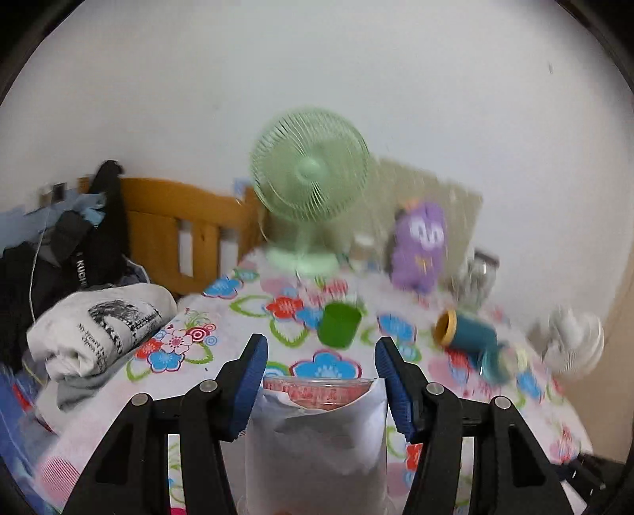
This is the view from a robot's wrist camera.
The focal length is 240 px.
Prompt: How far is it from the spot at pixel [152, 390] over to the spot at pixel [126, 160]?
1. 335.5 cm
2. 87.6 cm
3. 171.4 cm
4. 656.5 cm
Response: 2

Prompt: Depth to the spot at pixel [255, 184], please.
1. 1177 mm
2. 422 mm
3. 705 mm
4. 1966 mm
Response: 2

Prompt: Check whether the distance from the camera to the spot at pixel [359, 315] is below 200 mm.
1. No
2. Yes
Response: 1

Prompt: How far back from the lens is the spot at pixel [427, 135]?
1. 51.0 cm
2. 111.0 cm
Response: 1

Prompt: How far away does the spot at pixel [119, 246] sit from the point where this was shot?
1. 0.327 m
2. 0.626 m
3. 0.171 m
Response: 2

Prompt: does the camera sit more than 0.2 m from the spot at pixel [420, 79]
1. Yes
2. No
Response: 1

